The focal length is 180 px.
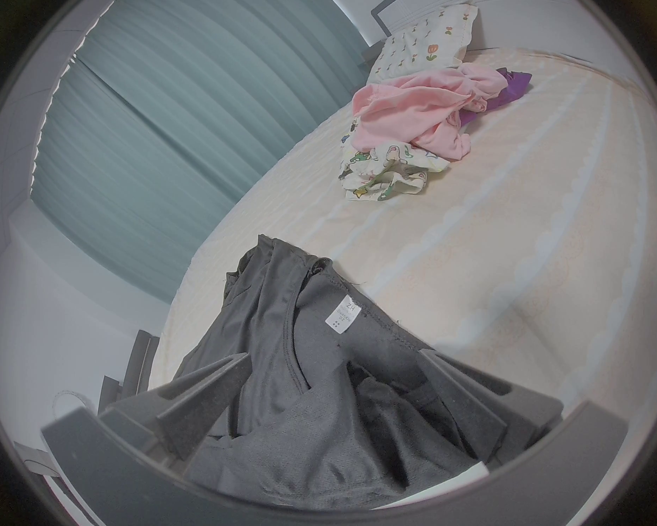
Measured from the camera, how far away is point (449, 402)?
0.199ft

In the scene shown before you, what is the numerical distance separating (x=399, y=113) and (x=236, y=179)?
146.8 cm

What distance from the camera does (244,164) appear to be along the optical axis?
123.2 cm

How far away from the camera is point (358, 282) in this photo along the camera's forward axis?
0.574 feet

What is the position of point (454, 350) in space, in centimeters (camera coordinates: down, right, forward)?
(5.7, 8.3, 9.8)

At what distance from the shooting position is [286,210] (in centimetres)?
40.7

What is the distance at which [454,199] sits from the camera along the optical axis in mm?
154

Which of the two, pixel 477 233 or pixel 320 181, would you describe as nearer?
pixel 477 233

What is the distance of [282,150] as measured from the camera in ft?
4.11

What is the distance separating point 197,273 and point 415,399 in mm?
948

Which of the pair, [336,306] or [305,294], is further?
[305,294]

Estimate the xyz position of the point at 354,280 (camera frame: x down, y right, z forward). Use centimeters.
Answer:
(1.7, 2.6, 17.8)

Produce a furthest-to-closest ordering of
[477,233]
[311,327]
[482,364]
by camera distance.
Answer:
[311,327] → [477,233] → [482,364]

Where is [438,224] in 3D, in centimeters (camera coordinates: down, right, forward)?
(-3.6, 10.2, 15.2)

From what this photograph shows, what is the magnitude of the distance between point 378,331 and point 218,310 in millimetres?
360

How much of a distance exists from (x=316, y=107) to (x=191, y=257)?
5.867 feet

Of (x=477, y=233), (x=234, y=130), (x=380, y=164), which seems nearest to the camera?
(x=477, y=233)

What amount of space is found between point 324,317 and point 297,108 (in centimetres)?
150.8

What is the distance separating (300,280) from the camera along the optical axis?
0.674 ft

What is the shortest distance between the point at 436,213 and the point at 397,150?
0.08m

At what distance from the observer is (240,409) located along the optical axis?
170mm

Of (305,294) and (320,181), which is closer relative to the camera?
(305,294)

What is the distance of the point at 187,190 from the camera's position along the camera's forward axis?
1.21 metres
